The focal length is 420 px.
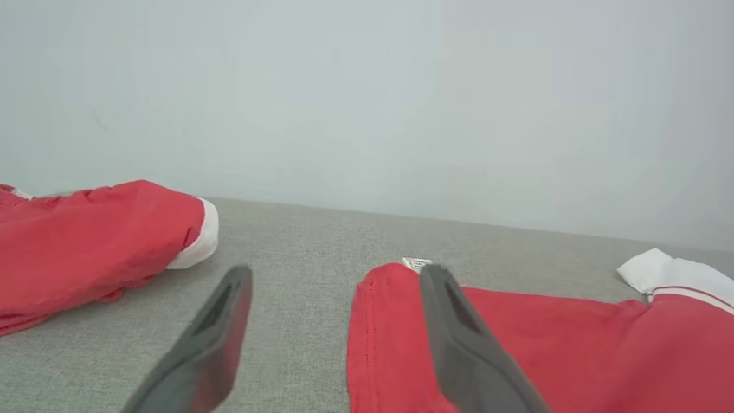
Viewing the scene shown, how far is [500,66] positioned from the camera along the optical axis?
60.6 cm

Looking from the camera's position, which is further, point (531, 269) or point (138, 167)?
point (138, 167)

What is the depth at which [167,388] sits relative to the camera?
6.7cm

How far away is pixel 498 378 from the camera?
0.241 feet

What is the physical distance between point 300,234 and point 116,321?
0.589ft

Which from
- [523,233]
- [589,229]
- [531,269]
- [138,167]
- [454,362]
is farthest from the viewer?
[589,229]

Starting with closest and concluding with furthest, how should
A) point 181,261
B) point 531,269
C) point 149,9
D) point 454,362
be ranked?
point 454,362 → point 181,261 → point 531,269 → point 149,9

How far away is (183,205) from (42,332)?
120mm

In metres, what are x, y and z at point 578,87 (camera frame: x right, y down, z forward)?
(0.290, -0.161, 0.623)

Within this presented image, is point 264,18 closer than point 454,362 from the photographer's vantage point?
No

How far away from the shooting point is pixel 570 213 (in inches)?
27.05

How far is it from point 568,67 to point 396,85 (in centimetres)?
23.1

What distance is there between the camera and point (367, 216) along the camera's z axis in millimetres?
457

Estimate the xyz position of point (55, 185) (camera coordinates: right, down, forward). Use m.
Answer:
(-0.475, -0.035, 0.609)

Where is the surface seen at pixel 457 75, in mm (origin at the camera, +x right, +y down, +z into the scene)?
(121, -174, 606)

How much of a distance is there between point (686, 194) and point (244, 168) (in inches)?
26.93

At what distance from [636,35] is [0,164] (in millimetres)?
923

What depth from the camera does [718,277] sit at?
395 millimetres

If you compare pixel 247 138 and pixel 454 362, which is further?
pixel 247 138

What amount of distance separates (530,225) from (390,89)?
0.307m

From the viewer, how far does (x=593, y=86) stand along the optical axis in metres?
0.624

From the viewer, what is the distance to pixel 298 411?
0.211 meters

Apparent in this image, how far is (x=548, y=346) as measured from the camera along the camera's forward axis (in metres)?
0.285
